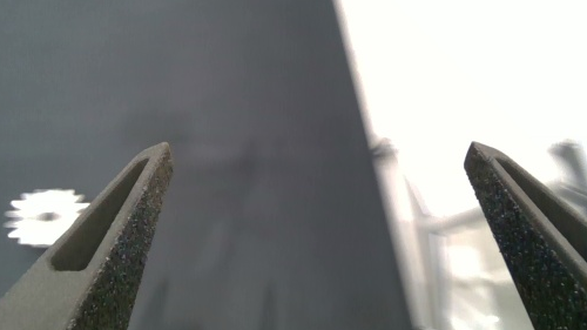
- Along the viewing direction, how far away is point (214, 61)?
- 431 mm
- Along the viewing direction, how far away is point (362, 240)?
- 382 mm
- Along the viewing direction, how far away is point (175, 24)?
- 434 mm
